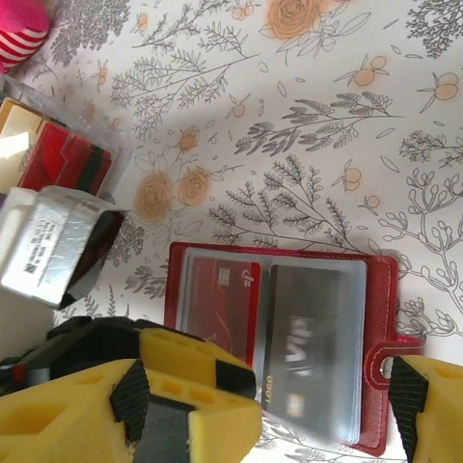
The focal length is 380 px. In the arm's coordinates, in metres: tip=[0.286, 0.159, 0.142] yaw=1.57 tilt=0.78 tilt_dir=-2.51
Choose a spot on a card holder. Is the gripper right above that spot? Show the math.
Card holder: pixel (381, 309)
Going straight down, the gripper lands at: (384, 330)
Error right in the image ≈ -0.001 m
Error up in the image ≈ 0.011 m
Image right, in the arm's axes = (cos(yaw), sin(yaw)) = (cos(1.57), sin(1.57)) = (0.001, 1.000)
Image up, in the arm's axes = (-sin(yaw), cos(yaw)) = (-1.000, 0.001)
Move = error right × image right + error up × image up = -0.001 × (0.001, 1.000) + 0.011 × (-1.000, 0.001) = (-0.011, -0.001) m
New position = tip + move = (0.286, 0.159) + (-0.011, -0.001) = (0.275, 0.158) m
Distance to move = √((-0.011)² + (-0.001)²) = 0.011 m
Lined up (within 0.02 m)? 0.011 < 0.02, so yes
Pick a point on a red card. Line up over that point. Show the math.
Red card: pixel (224, 309)
Going straight down, the gripper lands at: (384, 330)
Error right in the image ≈ -0.100 m
Error up in the image ≈ 0.011 m
Image right, in the arm's axes = (cos(yaw), sin(yaw)) = (cos(1.57), sin(1.57)) = (0.001, 1.000)
Image up, in the arm's axes = (-sin(yaw), cos(yaw)) = (-1.000, 0.001)
Move = error right × image right + error up × image up = -0.100 × (0.001, 1.000) + 0.011 × (-1.000, 0.001) = (-0.011, -0.100) m
New position = tip + move = (0.286, 0.159) + (-0.011, -0.100) = (0.275, 0.059) m
Distance to move = √((-0.011)² + (-0.100)²) = 0.101 m
Lined up to begin with (within 0.02 m)? 0.101 ≥ 0.02, so no
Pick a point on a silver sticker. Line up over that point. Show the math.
Silver sticker: pixel (50, 253)
Going straight down, the gripper lands at: (384, 330)
Error right in the image ≈ -0.085 m
Error up in the image ≈ 0.035 m
Image right, in the arm's axes = (cos(yaw), sin(yaw)) = (cos(1.57), sin(1.57)) = (0.001, 1.000)
Image up, in the arm's axes = (-sin(yaw), cos(yaw)) = (-1.000, 0.001)
Move = error right × image right + error up × image up = -0.085 × (0.001, 1.000) + 0.035 × (-1.000, 0.001) = (-0.035, -0.085) m
New position = tip + move = (0.286, 0.159) + (-0.035, -0.085) = (0.251, 0.074) m
Distance to move = √((-0.035)² + (-0.085)²) = 0.092 m
Lined up to begin with (within 0.02 m)? 0.092 ≥ 0.02, so no
